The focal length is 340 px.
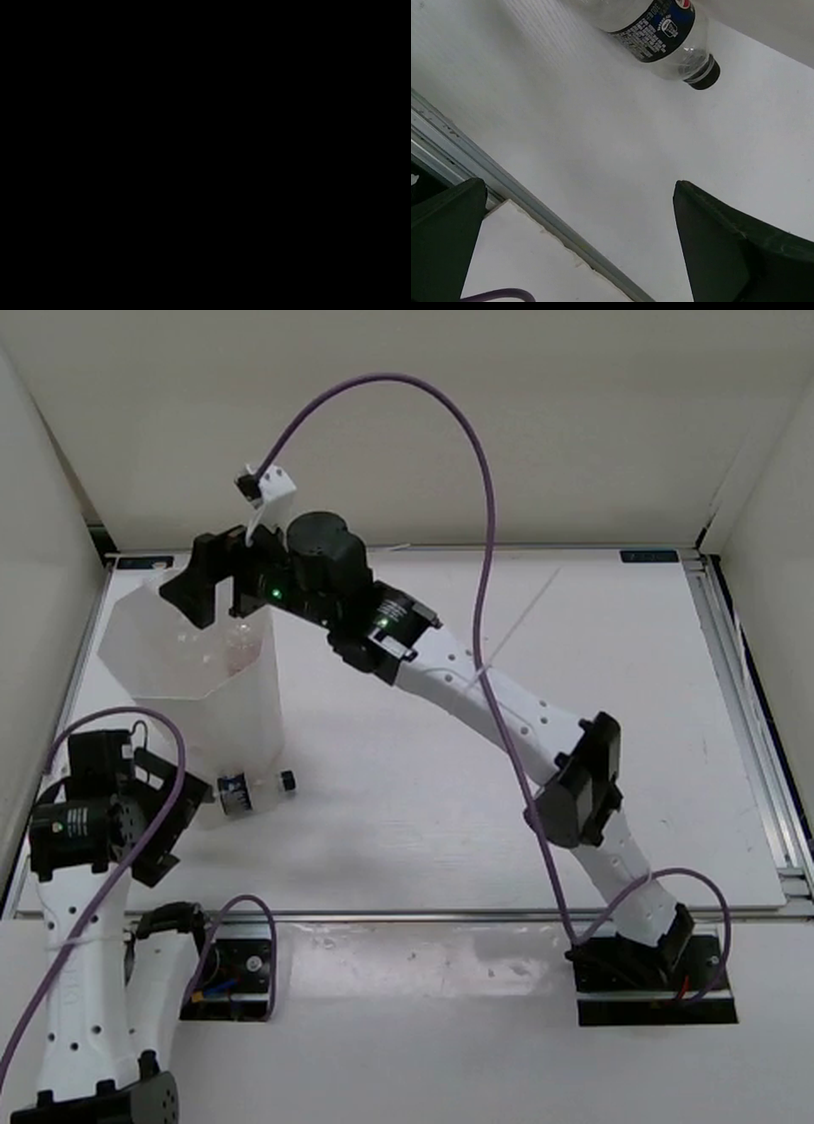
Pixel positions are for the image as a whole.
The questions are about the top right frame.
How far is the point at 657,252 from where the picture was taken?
18.30 inches

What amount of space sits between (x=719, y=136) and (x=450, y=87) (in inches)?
11.31

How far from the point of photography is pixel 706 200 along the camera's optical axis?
0.386ft

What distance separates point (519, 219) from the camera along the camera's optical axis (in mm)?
331

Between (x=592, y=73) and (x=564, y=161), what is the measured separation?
89 millimetres

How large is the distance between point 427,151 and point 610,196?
0.623 feet

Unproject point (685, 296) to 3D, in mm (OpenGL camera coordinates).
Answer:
(118, -237, -562)

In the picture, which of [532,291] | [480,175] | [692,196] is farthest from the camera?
[532,291]

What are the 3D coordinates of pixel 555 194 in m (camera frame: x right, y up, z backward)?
(-0.057, -0.044, -0.340)

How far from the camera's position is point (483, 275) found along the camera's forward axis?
35.0 cm

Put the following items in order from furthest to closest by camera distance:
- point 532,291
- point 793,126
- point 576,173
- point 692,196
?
point 793,126 > point 532,291 > point 576,173 > point 692,196

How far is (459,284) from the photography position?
0.400ft

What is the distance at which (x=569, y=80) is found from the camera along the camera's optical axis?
283mm

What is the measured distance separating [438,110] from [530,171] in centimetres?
9.9

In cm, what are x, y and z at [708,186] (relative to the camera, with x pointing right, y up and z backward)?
(12.0, -4.5, -43.6)

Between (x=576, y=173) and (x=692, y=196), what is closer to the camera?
(x=692, y=196)

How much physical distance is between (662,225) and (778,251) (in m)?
0.373

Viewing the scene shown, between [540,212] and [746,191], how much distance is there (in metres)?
0.288

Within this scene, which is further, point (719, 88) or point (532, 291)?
point (532, 291)

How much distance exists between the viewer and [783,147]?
1.503 ft

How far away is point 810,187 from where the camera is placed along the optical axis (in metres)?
0.543

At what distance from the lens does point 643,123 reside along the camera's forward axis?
341mm
